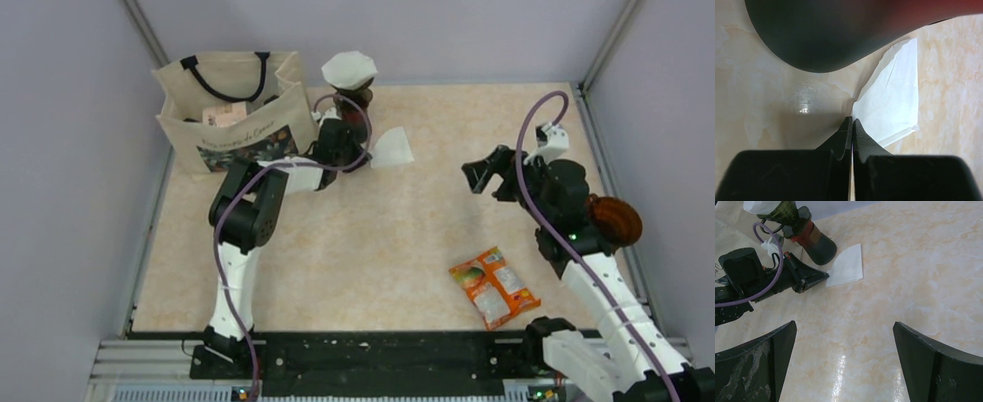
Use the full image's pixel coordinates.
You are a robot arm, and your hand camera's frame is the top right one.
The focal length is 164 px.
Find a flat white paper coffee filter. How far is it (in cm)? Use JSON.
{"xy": [892, 96], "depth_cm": 18.5}
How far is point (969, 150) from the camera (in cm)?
36.3
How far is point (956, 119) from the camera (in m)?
0.306
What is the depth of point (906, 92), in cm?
19.9
